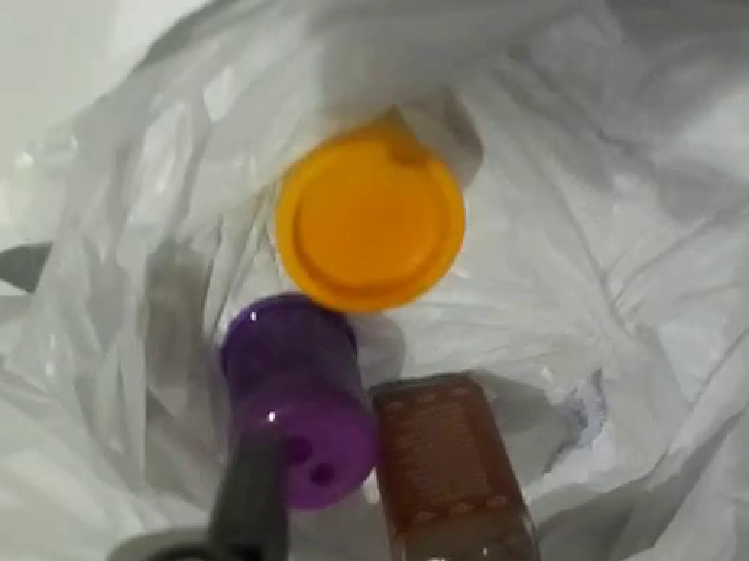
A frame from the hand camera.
I'd like to know the width of the orange lid at [373, 208]. Measure in meters. Digits only. Answer: 0.050
ok so the orange lid at [373, 208] and the purple shaker at [289, 343], which one is further away from the camera in this shot Answer: purple shaker
